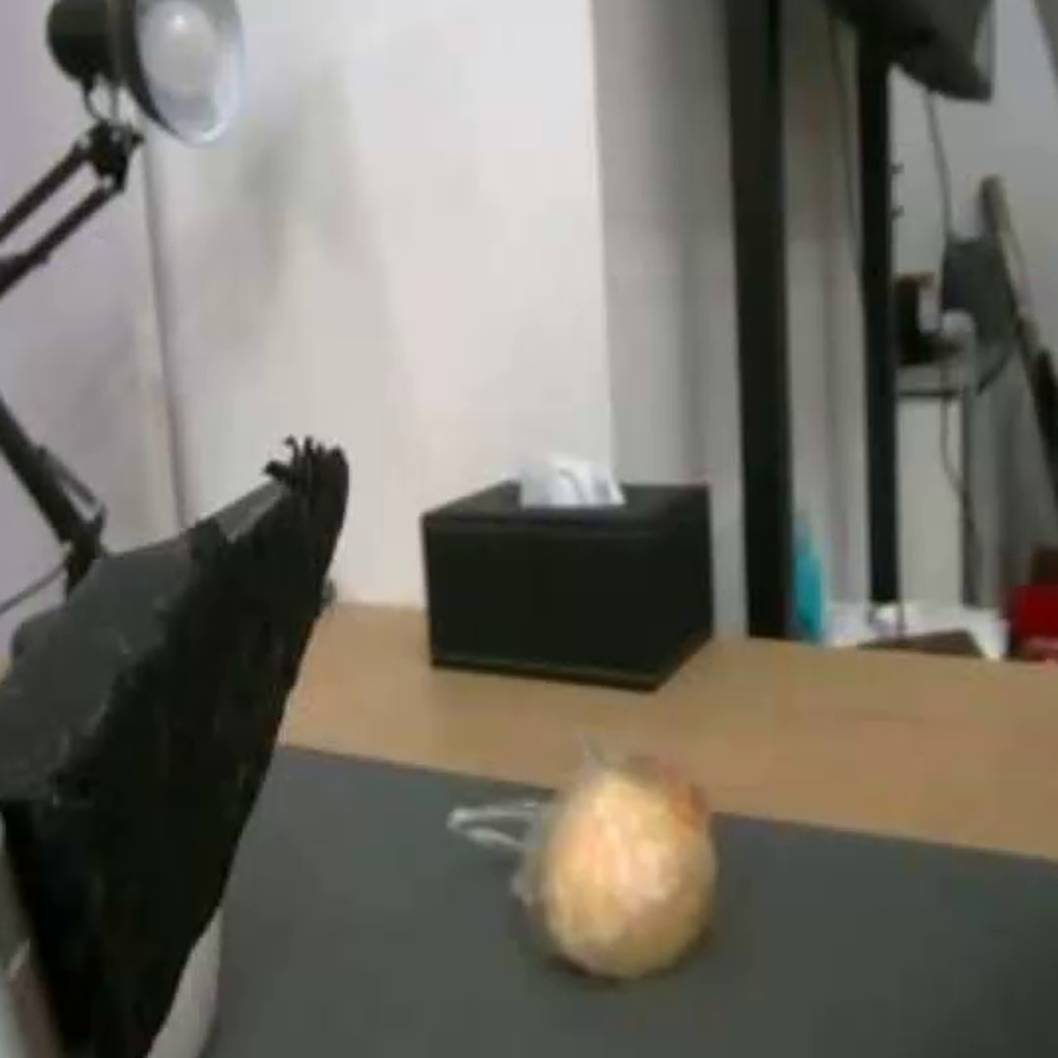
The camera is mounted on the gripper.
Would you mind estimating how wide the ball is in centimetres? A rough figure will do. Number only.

9

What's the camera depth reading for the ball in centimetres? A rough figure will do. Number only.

40

